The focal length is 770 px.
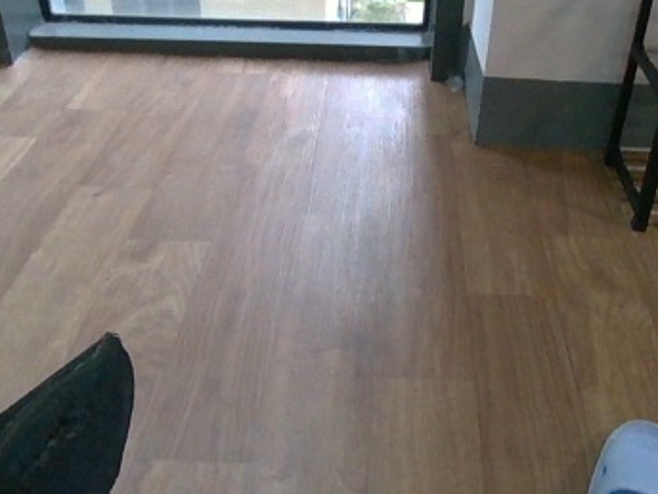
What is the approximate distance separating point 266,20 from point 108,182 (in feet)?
2.196

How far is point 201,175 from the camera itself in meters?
1.140

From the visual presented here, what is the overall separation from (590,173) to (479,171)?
6.73 inches

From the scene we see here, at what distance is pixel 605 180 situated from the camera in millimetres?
1119

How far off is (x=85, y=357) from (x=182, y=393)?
27.55 inches

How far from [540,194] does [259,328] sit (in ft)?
1.569

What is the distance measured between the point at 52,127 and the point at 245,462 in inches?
31.28

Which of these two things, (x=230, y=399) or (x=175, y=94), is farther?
(x=175, y=94)

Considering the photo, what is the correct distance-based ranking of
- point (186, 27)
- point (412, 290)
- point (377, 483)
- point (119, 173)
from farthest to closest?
point (186, 27) → point (119, 173) → point (412, 290) → point (377, 483)

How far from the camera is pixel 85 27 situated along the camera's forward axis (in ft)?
5.367

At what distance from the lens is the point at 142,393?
774 mm

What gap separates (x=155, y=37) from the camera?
1586 millimetres

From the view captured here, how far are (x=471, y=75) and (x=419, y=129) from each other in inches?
5.28

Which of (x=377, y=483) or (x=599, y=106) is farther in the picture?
(x=599, y=106)

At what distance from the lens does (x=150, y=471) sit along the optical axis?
0.697m

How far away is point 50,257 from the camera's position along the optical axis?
3.152ft

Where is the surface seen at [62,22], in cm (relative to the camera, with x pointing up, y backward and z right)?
(48.7, -165.0, -57.7)

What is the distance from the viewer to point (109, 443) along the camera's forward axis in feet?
0.310

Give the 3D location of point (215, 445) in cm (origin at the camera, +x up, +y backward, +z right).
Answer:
(-18.1, -71.9, -10.4)

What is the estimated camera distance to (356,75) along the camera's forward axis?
148.7cm

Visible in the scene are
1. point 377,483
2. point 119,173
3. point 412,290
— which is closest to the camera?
point 377,483

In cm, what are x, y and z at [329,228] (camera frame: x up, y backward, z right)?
(2.5, -100.9, 0.2)
